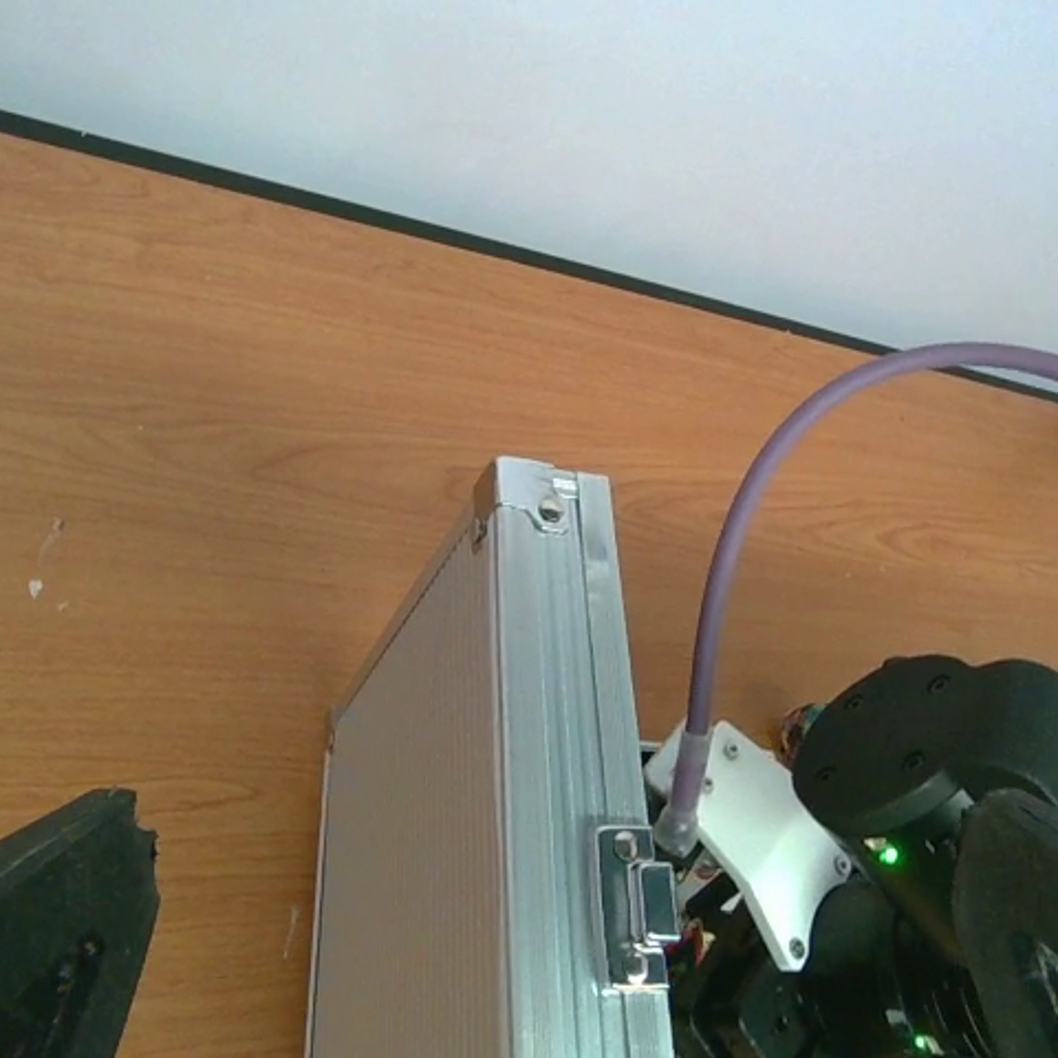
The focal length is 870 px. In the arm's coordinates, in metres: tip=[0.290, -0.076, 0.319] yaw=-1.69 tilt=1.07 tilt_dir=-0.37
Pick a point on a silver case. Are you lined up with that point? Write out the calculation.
Silver case: pixel (486, 737)
Where the gripper would land if lowered vertically: (227, 1024)
Gap right in the picture ~ 0.019 m
Gap up in the picture ~ 0.042 m
Picture right, in the arm's axes = (cos(yaw), sin(yaw)) = (cos(-1.69), sin(-1.69)) = (-0.119, -0.993)
Picture up, in the arm's axes = (-sin(yaw), cos(yaw)) = (0.993, -0.119)
Move = gap right * picture right + gap up * picture up = 0.019 * (-0.119, -0.993) + 0.042 * (0.993, -0.119) = (0.039, -0.024) m
Target = tip + move = (0.290, -0.076) + (0.039, -0.024) = (0.329, -0.100) m
Length of the move = sqrt(0.039**2 + (-0.024)**2) = 0.046 m
Lined up (within 0.02 m)? 0.046 >= 0.02, so no
